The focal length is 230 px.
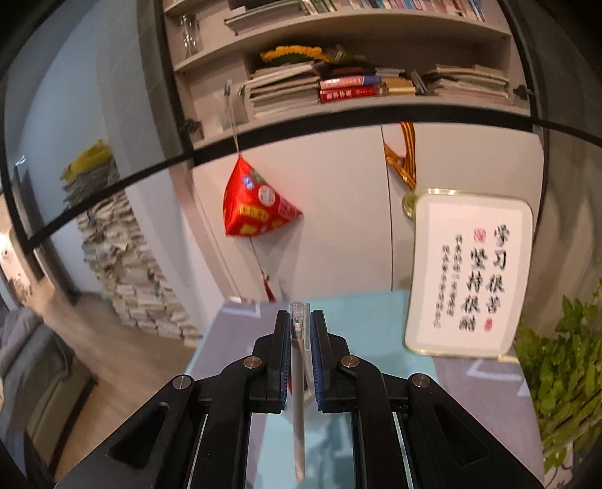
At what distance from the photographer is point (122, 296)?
111.7 cm

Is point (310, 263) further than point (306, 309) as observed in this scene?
Yes

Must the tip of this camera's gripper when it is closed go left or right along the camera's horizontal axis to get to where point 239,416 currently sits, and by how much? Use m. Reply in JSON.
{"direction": "left", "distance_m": 0.017}

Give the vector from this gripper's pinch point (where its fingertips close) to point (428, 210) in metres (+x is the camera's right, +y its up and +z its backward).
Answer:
(0.175, 0.101, -0.149)

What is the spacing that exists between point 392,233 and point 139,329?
1635 mm

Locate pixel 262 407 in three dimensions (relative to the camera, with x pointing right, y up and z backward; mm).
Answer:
(-12, -49, -64)

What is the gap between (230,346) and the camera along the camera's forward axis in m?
0.408

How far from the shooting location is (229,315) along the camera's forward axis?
1.603 feet

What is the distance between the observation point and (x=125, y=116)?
0.354 metres

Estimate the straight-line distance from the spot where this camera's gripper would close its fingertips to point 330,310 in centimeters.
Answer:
32.7

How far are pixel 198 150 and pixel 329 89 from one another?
1.286 ft

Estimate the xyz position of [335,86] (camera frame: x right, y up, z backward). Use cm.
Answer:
(8.4, 39.2, -42.5)

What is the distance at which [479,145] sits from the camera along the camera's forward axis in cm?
39.8

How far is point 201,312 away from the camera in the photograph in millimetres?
823

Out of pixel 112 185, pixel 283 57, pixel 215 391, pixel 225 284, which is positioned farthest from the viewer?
pixel 225 284

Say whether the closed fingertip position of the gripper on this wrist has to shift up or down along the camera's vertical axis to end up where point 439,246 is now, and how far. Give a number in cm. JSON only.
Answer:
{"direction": "up", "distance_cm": 5.0}

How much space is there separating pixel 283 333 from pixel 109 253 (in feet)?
4.234

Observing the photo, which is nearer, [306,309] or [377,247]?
[306,309]

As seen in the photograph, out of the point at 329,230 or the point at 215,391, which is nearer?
the point at 215,391

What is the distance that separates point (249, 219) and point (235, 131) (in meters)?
0.252

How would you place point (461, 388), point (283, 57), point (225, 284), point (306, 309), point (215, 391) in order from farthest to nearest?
1. point (225, 284)
2. point (283, 57)
3. point (461, 388)
4. point (306, 309)
5. point (215, 391)

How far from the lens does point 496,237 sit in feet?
0.758

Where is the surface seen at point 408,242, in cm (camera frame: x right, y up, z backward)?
(30.0, 4.1, -58.8)

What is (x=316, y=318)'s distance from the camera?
109 millimetres

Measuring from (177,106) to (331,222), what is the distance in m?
0.552

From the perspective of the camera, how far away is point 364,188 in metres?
0.533

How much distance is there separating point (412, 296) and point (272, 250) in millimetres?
455
